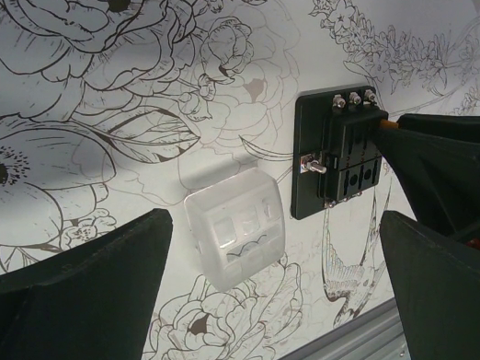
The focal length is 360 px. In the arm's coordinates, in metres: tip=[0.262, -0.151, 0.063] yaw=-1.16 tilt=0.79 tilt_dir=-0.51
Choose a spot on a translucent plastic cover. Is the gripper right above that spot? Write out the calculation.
Translucent plastic cover: pixel (234, 228)
Where the gripper would land: (199, 171)
Offset right in the image ≈ 0.006 m
Offset up in the image ≈ -0.027 m
Image right, in the arm's axes = (cos(yaw), sin(yaw)) = (cos(-1.16), sin(-1.16)) = (0.399, -0.917)
Image up, in the arm's axes = (-sin(yaw), cos(yaw)) = (0.917, 0.399)
Move = offset right · image right + offset up · image up = 0.006 · (0.399, -0.917) + (-0.027) · (0.917, 0.399) = (-0.022, -0.016) m
Target = tip + move = (0.262, -0.151) + (-0.022, -0.016) = (0.240, -0.167) m
Distance to move = √((-0.022)² + (-0.016)²) = 0.027 m
Lined up (within 0.02 m)? 0.027 ≥ 0.02, so no
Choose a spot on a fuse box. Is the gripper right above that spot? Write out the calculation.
Fuse box: pixel (308, 135)
Where the gripper would land: (199, 171)
Offset right in the image ≈ 0.073 m
Offset up in the image ≈ 0.007 m
Image right, in the arm's axes = (cos(yaw), sin(yaw)) = (cos(-1.16), sin(-1.16)) = (0.399, -0.917)
Image up, in the arm's axes = (-sin(yaw), cos(yaw)) = (0.917, 0.399)
Move = offset right · image right + offset up · image up = 0.073 · (0.399, -0.917) + 0.007 · (0.917, 0.399) = (0.036, -0.064) m
Target = tip + move = (0.262, -0.151) + (0.036, -0.064) = (0.298, -0.215) m
Distance to move = √(0.036² + (-0.064)²) = 0.073 m
Lined up (within 0.02 m)? 0.073 ≥ 0.02, so no
